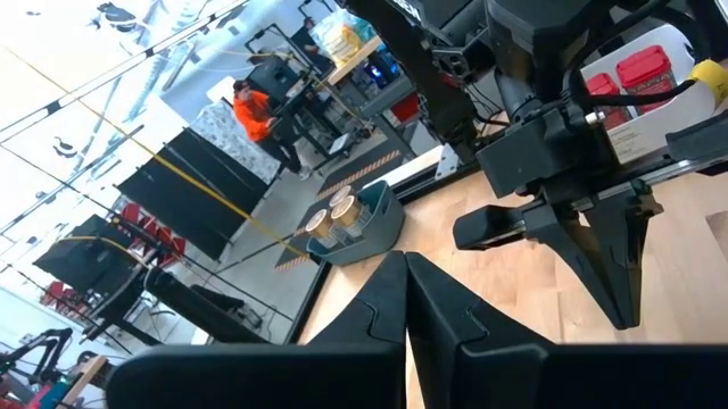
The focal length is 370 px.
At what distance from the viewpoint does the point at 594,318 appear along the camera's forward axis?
1.157ft

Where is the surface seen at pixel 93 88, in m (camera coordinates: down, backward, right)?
(-1.396, -4.241, -3.176)

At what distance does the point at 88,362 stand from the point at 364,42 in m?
2.757

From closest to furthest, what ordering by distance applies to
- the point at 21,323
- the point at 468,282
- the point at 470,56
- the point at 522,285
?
the point at 470,56 → the point at 522,285 → the point at 468,282 → the point at 21,323

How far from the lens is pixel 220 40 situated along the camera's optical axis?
501.9cm

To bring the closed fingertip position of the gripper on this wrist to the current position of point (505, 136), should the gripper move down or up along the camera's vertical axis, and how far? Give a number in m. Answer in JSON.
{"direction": "up", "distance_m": 0.060}

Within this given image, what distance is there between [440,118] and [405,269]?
58.4cm

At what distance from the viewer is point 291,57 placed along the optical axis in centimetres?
474.6

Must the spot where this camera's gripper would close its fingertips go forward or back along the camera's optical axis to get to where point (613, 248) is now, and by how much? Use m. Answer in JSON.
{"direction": "forward", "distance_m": 0.114}

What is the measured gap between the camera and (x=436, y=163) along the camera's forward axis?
785 millimetres

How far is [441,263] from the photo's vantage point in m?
0.575

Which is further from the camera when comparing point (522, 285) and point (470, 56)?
point (522, 285)

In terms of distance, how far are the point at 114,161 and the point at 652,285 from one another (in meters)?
5.189

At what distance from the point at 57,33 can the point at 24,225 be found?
7.050 ft

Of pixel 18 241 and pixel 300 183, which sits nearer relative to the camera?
pixel 18 241

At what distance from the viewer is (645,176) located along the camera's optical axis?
0.715 feet

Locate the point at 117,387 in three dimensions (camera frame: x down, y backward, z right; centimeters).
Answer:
(1.8, -3.6, -2.4)

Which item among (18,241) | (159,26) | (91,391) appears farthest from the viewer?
(159,26)

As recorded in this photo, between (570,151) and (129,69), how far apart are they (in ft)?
17.973

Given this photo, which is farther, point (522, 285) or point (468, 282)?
point (468, 282)

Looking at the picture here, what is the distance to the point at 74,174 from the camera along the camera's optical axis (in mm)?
4089

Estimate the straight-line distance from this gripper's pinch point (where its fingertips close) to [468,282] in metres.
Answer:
0.425

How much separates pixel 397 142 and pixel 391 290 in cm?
266.8

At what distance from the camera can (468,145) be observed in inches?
26.82

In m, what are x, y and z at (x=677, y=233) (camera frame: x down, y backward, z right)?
(0.025, -0.354, 0.302)

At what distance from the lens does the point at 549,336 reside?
37.1 cm

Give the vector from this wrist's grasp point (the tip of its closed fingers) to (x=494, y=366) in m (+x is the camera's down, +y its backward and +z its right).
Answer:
(0.001, 0.064, 0.006)
